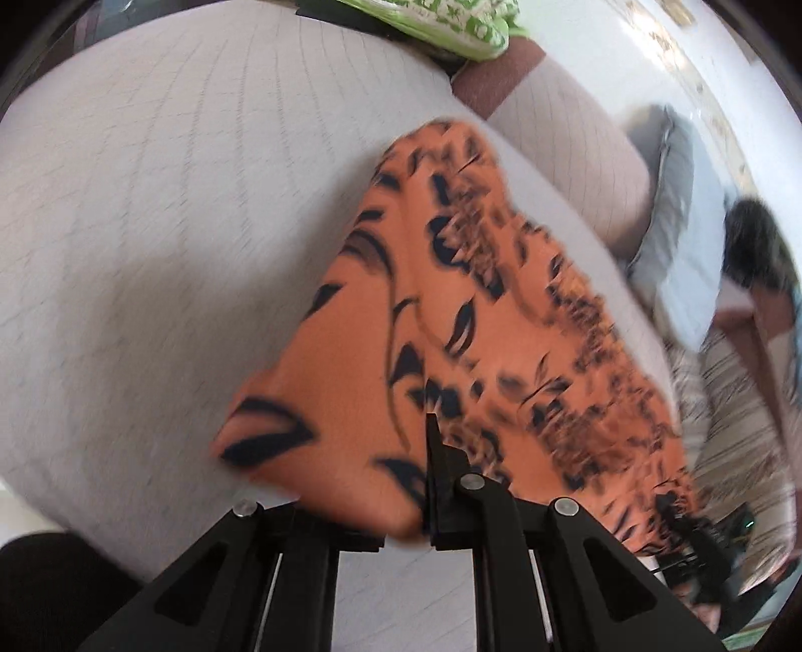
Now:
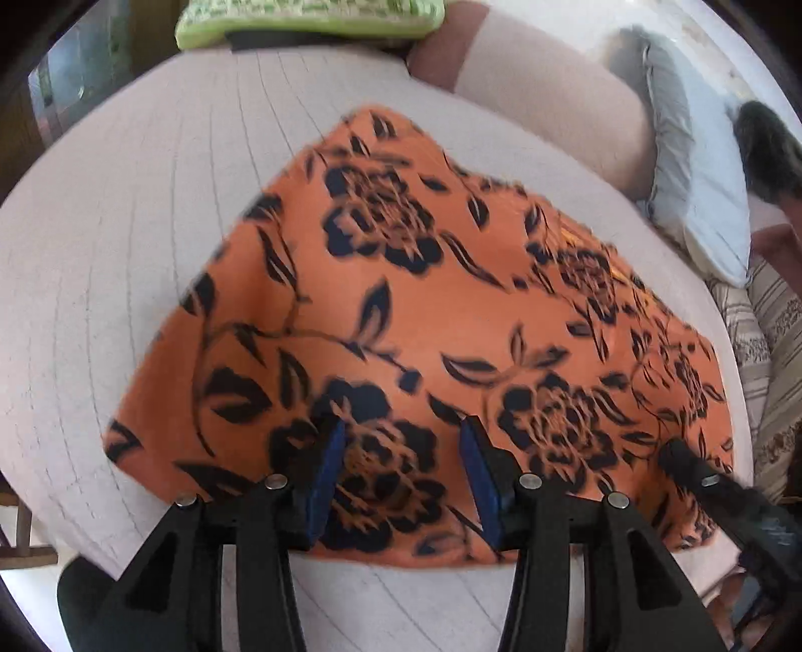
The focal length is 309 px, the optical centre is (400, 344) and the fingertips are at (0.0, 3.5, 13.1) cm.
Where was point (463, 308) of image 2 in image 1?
[514, 334]
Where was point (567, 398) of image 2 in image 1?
[568, 419]
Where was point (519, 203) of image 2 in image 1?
[547, 247]
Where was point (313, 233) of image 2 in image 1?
[418, 235]
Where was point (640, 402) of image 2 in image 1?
[614, 429]
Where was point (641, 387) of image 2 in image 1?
[615, 417]
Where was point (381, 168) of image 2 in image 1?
[466, 187]
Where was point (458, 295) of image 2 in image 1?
[513, 322]
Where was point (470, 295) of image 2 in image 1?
[519, 323]
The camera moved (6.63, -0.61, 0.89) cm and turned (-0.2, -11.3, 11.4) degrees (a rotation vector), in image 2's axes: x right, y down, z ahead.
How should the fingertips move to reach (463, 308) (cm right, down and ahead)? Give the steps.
Same point in image 1: (514, 334)
Lens distortion: small
Without the rotation = (514, 334) rotated by (0.2, 11.3, -11.4) degrees = (584, 301)
Parallax in x = 584 − 463 = 121 px
Pixels from centre = 584 − 400 = 184 px
Depth = (focal length × move right − pixels from centre × move ahead) ÷ parallax = (309 × 6.63 − 184 × 0.89) ÷ 121 = (2048.67 − 163.76) ÷ 121 = 1884.91 ÷ 121 = 15.6 cm
Right of the camera = (x − centre x) × depth ÷ focal length = (463 − 400) × 15.6 ÷ 309 = 3.2 cm
Down from the camera = (y − centre y) × depth ÷ focal length = (308 − 344) × 15.6 ÷ 309 = -1.8 cm
Offset = (right, down, depth) − fingertips = (3.2, -1.8, 15.6) − (0.0, 3.5, 13.1) = (3.2, -5.3, 2.5) cm
Would the fingertips close on that exact spot? no
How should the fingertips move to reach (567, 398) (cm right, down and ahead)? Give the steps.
Same point in image 1: (568, 419)
Lens distortion: too large to triangulate
Depth ≈ 15.1 cm
Right of the camera ≈ 9.3 cm
Down from the camera ≈ 3.0 cm
Offset = (right, down, depth) − fingertips = (9.3, 3.0, 15.1) − (0.0, 3.5, 13.1) = (9.3, -0.5, 2.0) cm
Would the fingertips close on that exact spot? no
